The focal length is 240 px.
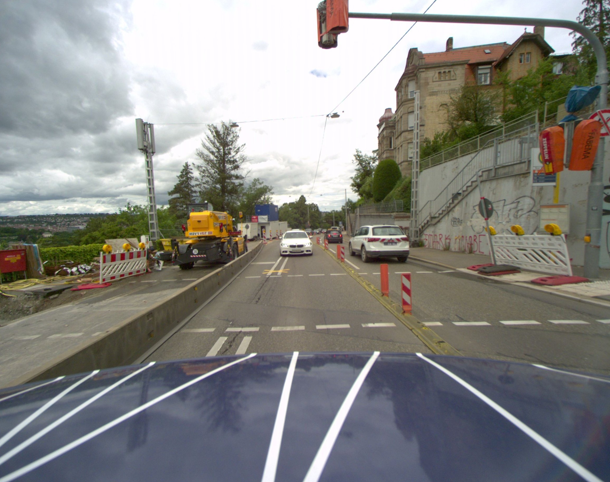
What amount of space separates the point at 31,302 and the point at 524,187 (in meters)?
15.8

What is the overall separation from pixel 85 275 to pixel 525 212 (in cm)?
1600

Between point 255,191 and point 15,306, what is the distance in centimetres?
3893

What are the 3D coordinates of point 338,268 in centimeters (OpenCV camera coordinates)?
(134, 113, 991)

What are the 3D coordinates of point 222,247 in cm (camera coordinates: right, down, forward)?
(-380, 28, 1084)

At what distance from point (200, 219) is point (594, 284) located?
36.9 feet

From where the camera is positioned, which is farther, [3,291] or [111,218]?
[111,218]

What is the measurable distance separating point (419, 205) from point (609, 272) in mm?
12580

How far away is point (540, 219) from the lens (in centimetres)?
768

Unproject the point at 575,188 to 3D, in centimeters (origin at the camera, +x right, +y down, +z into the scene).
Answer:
(775, -151, 709)

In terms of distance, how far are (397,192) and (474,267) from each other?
12781 mm

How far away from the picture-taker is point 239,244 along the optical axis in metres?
11.6

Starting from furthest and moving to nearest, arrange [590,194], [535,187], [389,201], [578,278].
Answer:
[389,201] > [535,187] > [578,278] > [590,194]

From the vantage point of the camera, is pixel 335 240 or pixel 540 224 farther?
pixel 335 240

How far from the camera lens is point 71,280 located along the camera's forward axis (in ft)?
27.1

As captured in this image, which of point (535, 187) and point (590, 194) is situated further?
point (535, 187)

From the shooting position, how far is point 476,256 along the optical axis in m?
10.8

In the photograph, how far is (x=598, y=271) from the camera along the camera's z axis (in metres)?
6.62

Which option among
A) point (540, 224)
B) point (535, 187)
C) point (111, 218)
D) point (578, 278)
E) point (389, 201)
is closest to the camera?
point (578, 278)

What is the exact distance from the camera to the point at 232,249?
9883 mm

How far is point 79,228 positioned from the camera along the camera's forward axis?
46.7 meters

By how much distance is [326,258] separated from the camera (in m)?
13.4

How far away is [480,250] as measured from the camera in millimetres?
10438
